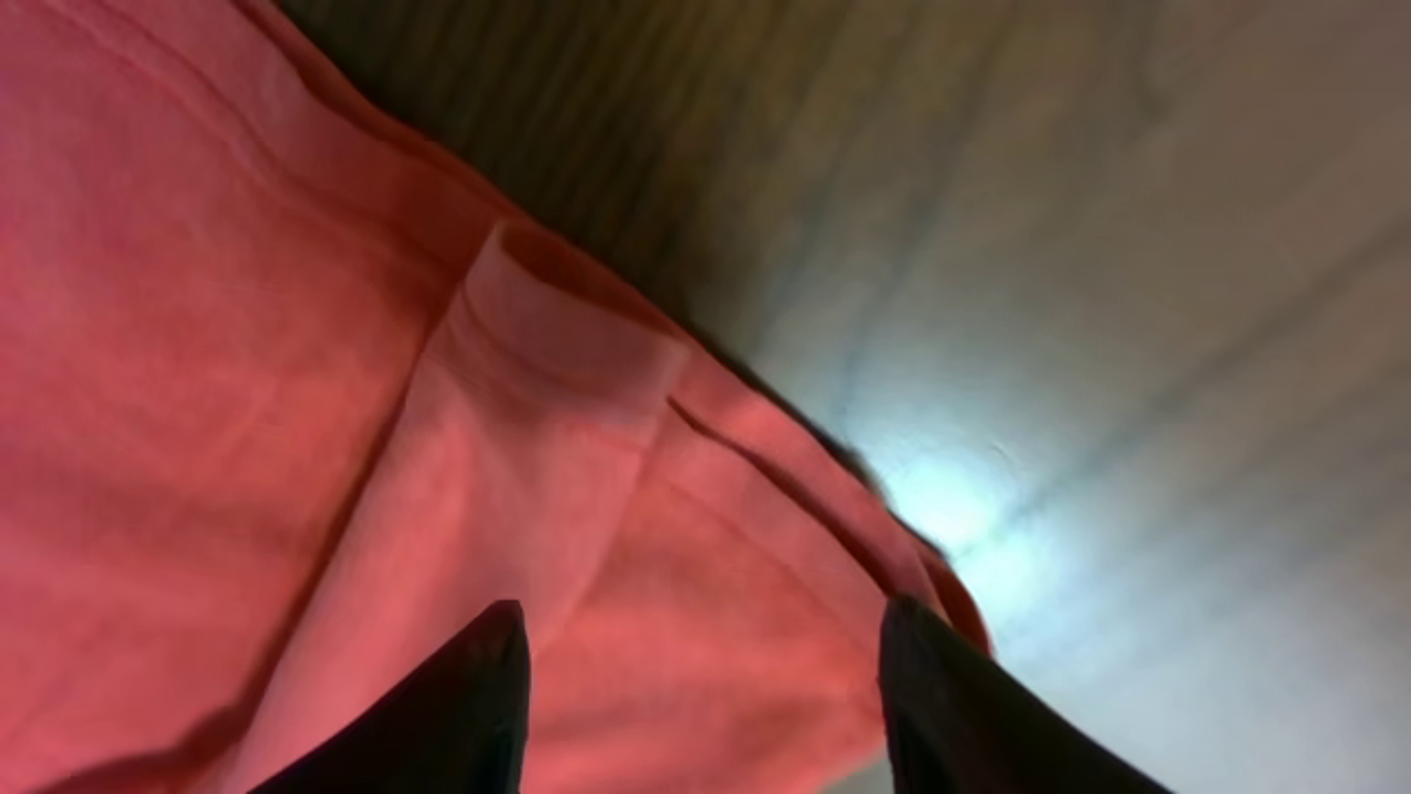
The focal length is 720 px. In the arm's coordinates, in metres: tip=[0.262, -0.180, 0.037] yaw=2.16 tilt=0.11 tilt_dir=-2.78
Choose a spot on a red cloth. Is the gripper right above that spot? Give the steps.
Red cloth: pixel (364, 426)
Spot straight below the gripper: (693, 500)
Error right in the image ≈ -0.063 m
Error up in the image ≈ 0.014 m
Image right, in the arm's axes = (cos(yaw), sin(yaw)) = (cos(2.16), sin(2.16)) = (-0.556, 0.831)
Image up, in the arm's axes = (-sin(yaw), cos(yaw)) = (-0.831, -0.556)
Move = error right × image right + error up × image up = -0.063 × (-0.556, 0.831) + 0.014 × (-0.831, -0.556) = (0.023, -0.060) m
New position = tip + move = (0.262, -0.180) + (0.023, -0.060) = (0.285, -0.240) m
Length of the move = √(0.023² + (-0.060)²) = 0.064 m
Lined up (within 0.02 m)? 0.064 ≥ 0.02, so no
